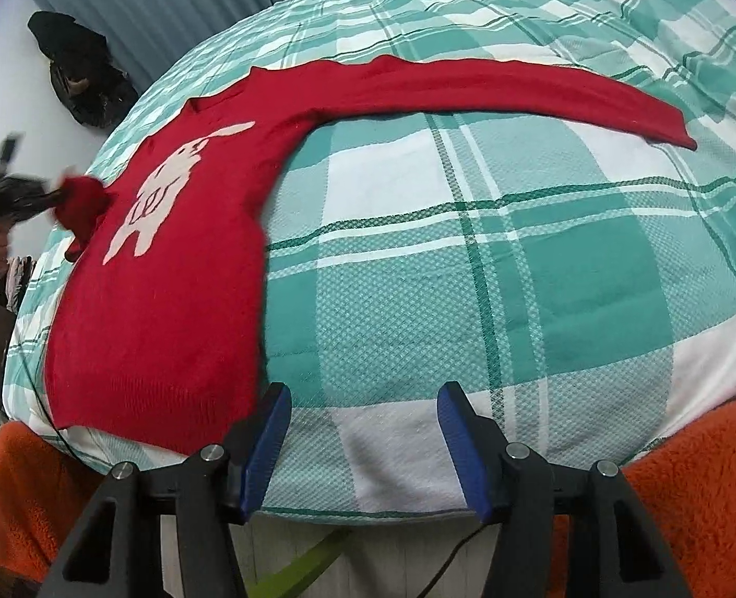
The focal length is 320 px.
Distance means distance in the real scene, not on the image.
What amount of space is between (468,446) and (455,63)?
12.64 inches

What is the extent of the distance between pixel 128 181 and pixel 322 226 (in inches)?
15.20

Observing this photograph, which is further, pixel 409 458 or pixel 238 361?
pixel 238 361

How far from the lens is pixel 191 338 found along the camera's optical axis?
171 millimetres

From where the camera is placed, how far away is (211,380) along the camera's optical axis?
159mm

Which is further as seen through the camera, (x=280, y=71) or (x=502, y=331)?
(x=280, y=71)

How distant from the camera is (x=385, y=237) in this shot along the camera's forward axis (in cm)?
16.6

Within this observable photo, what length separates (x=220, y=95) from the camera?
0.384 m

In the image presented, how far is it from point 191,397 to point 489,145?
0.236m

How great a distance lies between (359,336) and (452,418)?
6.2 centimetres

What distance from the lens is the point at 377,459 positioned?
139mm

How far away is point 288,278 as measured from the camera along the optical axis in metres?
0.172

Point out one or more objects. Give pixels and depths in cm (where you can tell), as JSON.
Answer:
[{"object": "orange fuzzy blanket", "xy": [697, 480]}, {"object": "small red sweater", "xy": [165, 303], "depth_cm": 18.8}, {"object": "cable", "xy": [446, 566]}, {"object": "teal plaid bed cover", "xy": [513, 270], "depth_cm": 13.8}]

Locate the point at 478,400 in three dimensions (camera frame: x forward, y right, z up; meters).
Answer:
(0.127, 0.047, -0.043)

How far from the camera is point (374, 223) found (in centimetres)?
17.3

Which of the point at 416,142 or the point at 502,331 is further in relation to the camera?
the point at 416,142

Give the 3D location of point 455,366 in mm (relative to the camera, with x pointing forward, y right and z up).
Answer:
(133, 38, -29)

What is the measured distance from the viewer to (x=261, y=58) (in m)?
0.442
